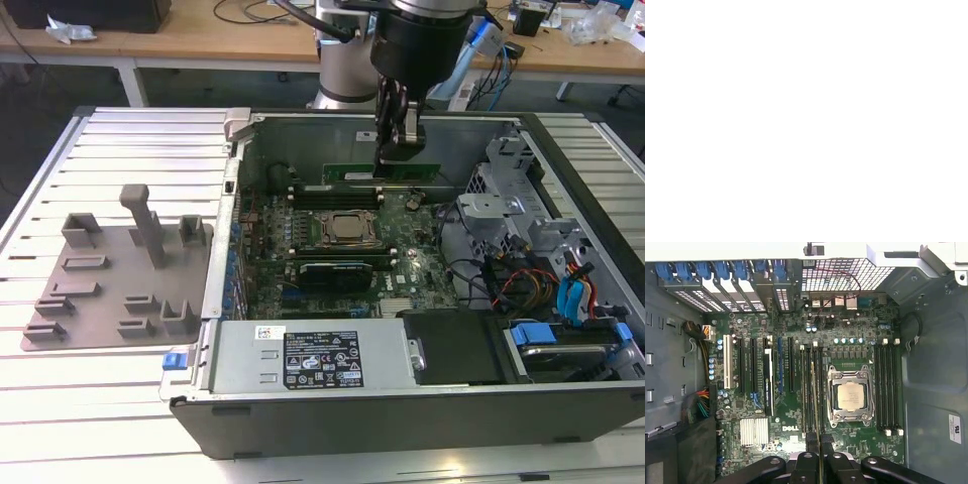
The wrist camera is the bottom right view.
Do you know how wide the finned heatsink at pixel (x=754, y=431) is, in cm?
Around 4.4 cm, I'd say.

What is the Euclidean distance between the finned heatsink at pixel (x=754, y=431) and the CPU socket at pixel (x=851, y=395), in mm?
Estimated: 166 mm.

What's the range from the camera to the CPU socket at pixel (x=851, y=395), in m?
I'd say 0.327 m.

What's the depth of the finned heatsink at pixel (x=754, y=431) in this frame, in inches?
12.5 in, roughly.

